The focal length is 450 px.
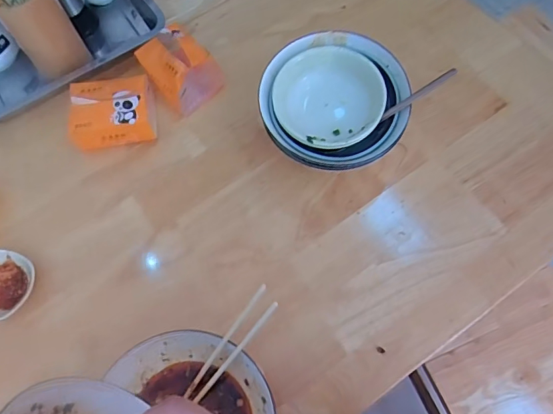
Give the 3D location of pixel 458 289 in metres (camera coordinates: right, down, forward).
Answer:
(0.237, 0.108, 0.591)

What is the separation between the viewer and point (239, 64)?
754 millimetres

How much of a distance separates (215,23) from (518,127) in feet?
1.750

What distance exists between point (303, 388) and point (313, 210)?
0.239m

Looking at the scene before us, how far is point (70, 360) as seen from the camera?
0.591 m

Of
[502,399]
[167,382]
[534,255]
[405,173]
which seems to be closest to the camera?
[167,382]

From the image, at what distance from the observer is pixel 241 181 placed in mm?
683

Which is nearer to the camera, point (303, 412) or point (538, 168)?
point (303, 412)

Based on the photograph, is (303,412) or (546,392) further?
(546,392)

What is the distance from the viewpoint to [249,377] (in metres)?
0.505

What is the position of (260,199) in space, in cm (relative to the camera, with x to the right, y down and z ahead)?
(-2.4, -1.0, 66.8)

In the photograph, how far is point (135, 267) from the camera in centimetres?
63.3

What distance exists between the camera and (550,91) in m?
0.697

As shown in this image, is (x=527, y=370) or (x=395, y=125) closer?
(x=395, y=125)

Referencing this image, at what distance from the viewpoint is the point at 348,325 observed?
0.581 metres

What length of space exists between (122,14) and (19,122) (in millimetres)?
283

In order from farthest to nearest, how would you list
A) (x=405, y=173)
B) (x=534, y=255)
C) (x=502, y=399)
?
(x=502, y=399) → (x=405, y=173) → (x=534, y=255)

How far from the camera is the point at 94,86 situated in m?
0.695

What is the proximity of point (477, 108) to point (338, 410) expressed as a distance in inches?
19.22

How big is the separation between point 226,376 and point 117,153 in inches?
15.16

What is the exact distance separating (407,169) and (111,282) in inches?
17.76

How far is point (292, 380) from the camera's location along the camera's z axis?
561mm

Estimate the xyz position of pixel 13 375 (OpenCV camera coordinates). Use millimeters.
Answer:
(-335, 215, 578)
